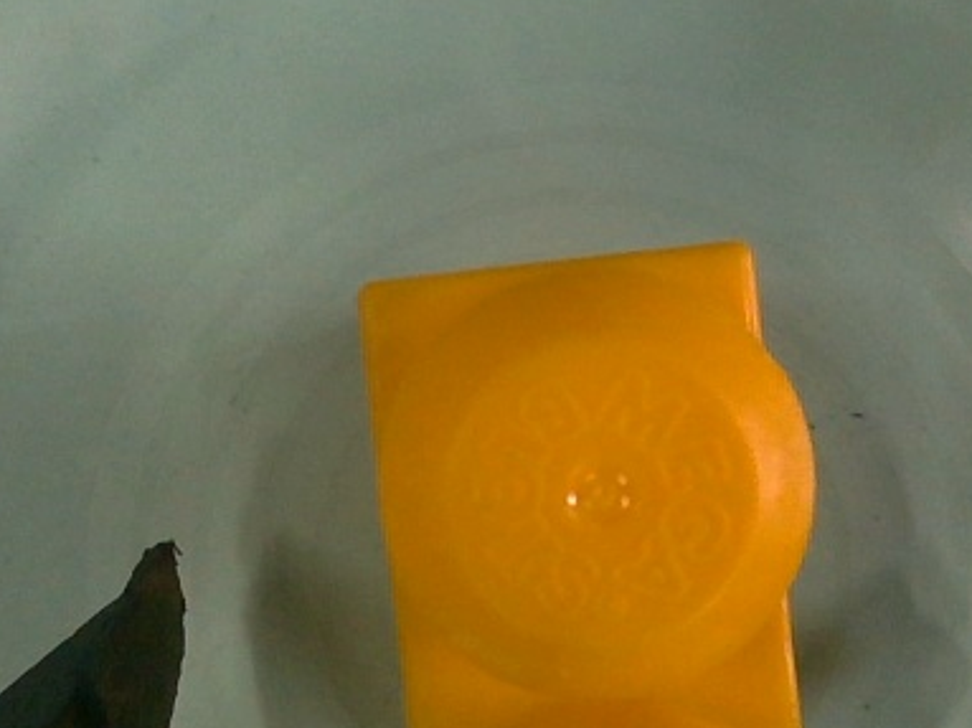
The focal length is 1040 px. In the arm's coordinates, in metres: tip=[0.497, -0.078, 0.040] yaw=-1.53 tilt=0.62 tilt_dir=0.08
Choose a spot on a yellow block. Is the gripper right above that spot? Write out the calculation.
Yellow block: pixel (595, 584)
Going straight down, the gripper lands at: (591, 635)
Error right in the picture ≈ -0.001 m
Error up in the picture ≈ 0.008 m
Picture right, in the arm's axes = (cos(yaw), sin(yaw)) = (cos(-1.53), sin(-1.53)) = (0.041, -0.999)
Picture up, in the arm's axes = (-sin(yaw), cos(yaw)) = (0.999, 0.041)
Move = error right × picture right + error up × picture up = -0.001 × (0.041, -0.999) + 0.008 × (0.999, 0.041) = (0.008, 0.001) m
New position = tip + move = (0.497, -0.078) + (0.008, 0.001) = (0.505, -0.077) m
Distance to move = √(0.008² + 0.001²) = 0.008 m
Lined up (within 0.02 m)? 0.008 < 0.02, so yes
